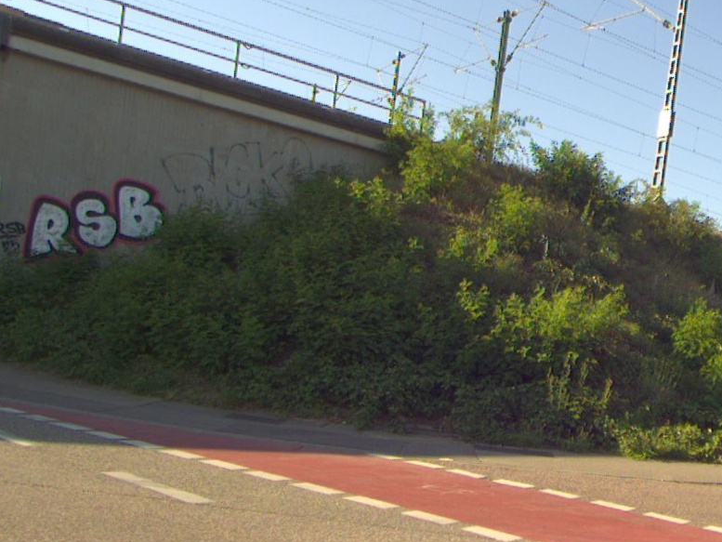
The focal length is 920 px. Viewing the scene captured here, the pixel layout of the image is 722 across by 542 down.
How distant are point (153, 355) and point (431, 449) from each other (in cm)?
636

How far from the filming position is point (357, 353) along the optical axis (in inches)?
660

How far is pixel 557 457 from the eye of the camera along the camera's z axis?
13.7m

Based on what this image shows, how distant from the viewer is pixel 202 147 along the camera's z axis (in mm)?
23983

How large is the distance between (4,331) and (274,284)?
5.25 m

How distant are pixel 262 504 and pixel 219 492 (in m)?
0.51

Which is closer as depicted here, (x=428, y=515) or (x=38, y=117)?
(x=428, y=515)

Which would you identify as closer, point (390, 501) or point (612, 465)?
point (390, 501)

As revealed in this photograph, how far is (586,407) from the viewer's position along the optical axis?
15640 millimetres

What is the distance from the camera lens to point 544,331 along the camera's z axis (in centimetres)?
1648

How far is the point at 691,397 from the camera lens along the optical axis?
17.4 meters

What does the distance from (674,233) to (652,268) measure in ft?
7.81

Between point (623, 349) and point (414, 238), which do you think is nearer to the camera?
point (623, 349)

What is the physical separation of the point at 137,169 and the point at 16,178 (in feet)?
8.08

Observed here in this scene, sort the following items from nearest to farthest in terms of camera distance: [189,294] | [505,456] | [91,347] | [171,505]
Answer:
1. [171,505]
2. [505,456]
3. [91,347]
4. [189,294]

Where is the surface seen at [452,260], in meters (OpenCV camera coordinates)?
(1.85, -0.22, 18.78)

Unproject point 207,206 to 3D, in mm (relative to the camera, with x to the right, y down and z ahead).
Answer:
(-3550, -1427, 24062)

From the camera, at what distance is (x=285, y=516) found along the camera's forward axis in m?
7.79

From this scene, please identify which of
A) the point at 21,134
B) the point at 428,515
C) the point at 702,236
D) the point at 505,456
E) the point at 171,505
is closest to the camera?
the point at 171,505

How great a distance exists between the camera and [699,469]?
13.6m

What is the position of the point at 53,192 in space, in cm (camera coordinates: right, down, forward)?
(-654, -153, 2263)

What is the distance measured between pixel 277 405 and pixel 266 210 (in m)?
8.54

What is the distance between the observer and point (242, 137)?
960 inches
